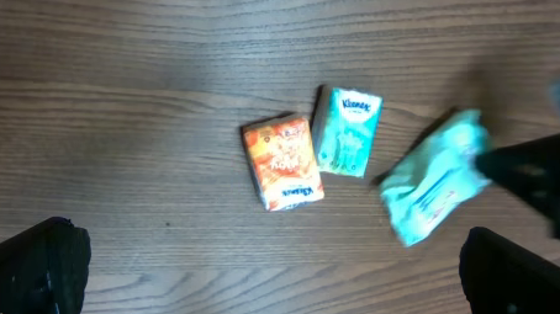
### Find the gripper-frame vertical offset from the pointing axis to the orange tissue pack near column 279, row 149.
In the tool frame, the vertical correction needed to align with the orange tissue pack near column 279, row 149 is 10.7 centimetres down.

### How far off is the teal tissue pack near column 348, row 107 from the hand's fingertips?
Measured from the fingertips, the teal tissue pack near column 348, row 107 is 25.2 centimetres away.

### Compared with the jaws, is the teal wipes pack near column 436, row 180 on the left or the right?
In the photo, the teal wipes pack near column 436, row 180 is found to the right of the gripper.

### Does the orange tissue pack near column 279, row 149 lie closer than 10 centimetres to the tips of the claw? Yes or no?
no

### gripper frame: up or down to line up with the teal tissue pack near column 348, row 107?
In the gripper's own frame, pointing straight at the teal tissue pack near column 348, row 107 requires the gripper to move down.

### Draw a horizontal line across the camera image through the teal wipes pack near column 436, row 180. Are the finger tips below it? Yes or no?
Yes.

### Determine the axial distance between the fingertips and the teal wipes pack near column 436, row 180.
To be level with the teal wipes pack near column 436, row 180, the gripper must still advance 23.7 centimetres.

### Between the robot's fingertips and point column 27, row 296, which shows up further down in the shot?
In the shot, point column 27, row 296 appears further down.

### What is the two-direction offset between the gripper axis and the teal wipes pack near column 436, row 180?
The in-plane displacement from the gripper axis to the teal wipes pack near column 436, row 180 amounts to 15.5 centimetres right and 16.1 centimetres down.

